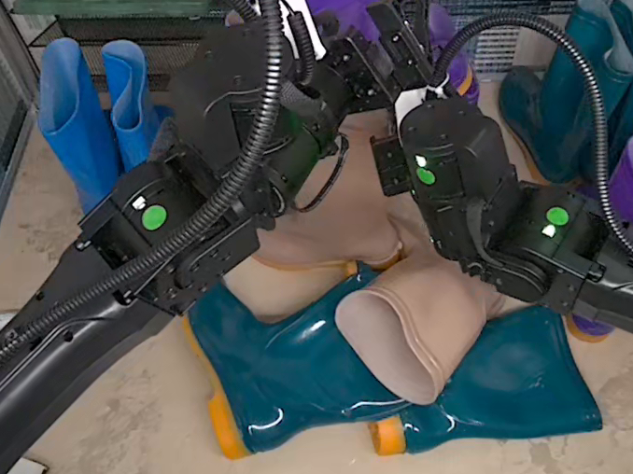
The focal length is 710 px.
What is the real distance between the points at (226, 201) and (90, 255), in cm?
11.8
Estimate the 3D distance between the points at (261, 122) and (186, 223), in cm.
10.7
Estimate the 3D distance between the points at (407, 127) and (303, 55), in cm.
9.1
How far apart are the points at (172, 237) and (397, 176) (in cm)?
27.5
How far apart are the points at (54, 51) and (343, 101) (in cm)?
56.6
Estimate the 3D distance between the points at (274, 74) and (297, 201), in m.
0.14
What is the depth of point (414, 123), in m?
0.52
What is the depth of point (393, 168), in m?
0.63
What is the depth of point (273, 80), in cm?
33.3
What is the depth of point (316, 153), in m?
0.47
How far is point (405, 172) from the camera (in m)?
0.62
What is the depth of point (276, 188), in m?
0.44
